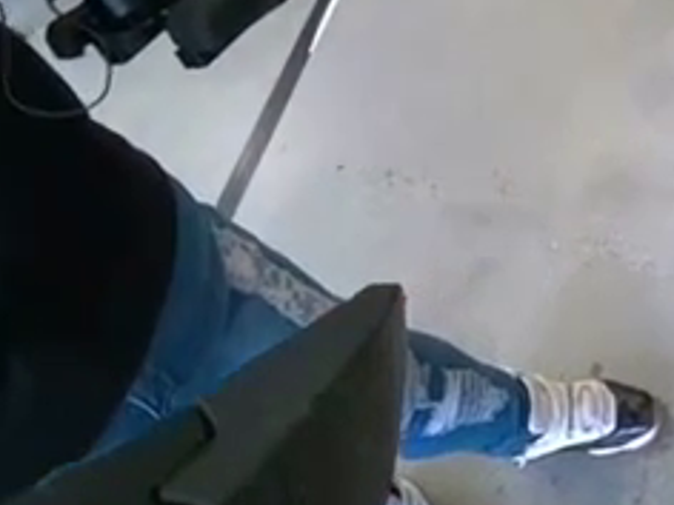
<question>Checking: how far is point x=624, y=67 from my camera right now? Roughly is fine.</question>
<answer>1.69 m.</answer>
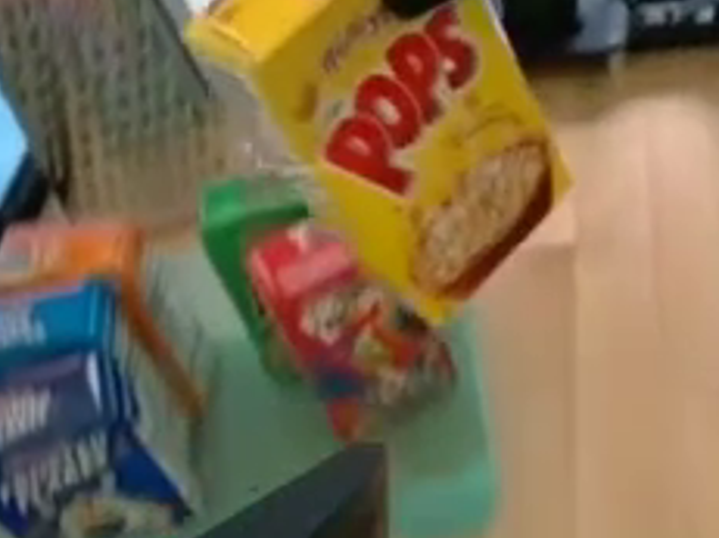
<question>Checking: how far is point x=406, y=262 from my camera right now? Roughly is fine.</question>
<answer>0.32 m.</answer>
